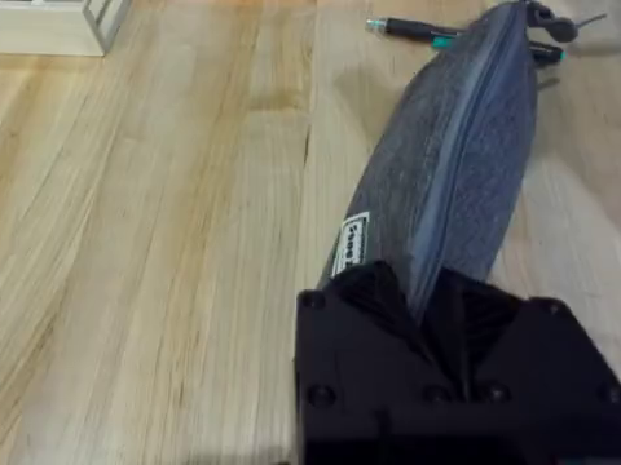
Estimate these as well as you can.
Q: Which one is more distant from the lens: the spot at pixel (580,417) or the table at (136,233)?
A: table at (136,233)
Q: Which one is more distant from the lens: the spot at pixel (290,20) or the spot at pixel (111,410)?
A: spot at pixel (290,20)
Q: Which one is more distant from the lens: the spot at pixel (17,124) or the spot at pixel (247,326)?
A: spot at pixel (17,124)
Q: I'd like the distance from the camera to the spot at pixel (254,238). Report lengths in centimeters.
A: 28.6
Q: What's the depth of the spot at pixel (560,243) in this frame? Report lengths in centimeters.
A: 28.0
Q: Determine the distance from the table at (136,233) to the spot at pixel (17,124). Report lengths in centimeters.
A: 14.2
Q: Q: distance between the spot at pixel (560,243) and the spot at pixel (247,326)? Report lengths in centimeters.
A: 18.6
Q: How far is the spot at pixel (111,410) to the spot at pixel (254,238)? Report lengths in centimeters.
A: 12.2
